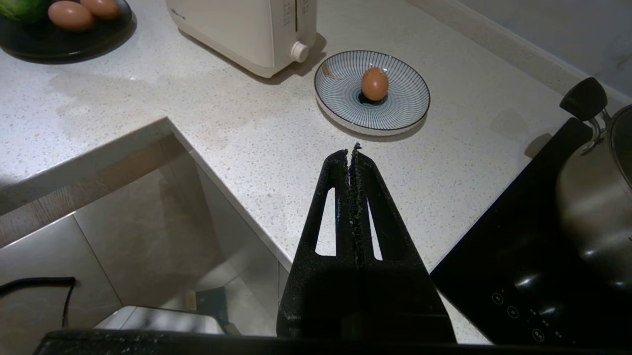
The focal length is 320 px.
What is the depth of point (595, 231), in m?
0.344
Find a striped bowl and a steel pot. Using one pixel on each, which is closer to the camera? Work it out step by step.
Striped bowl: pixel (389, 116), depth ≈ 49.1 cm
Steel pot: pixel (593, 188), depth ≈ 34.7 cm
Depths: 34.7 < 49.1
Answer: steel pot
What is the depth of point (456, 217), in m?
0.416
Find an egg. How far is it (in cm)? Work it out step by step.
Location: (374, 78)
Edges: (375, 67), (375, 100)
Span in pixels = 100 − 67 = 33 px
Actual span ≈ 5.0 cm
Distance from the camera = focal length × actual span / span in pixels = 320 × 5.0 / 33 = 48.5 cm
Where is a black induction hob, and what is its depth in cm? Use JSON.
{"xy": [512, 276], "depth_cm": 36.4}
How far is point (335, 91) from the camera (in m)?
0.509
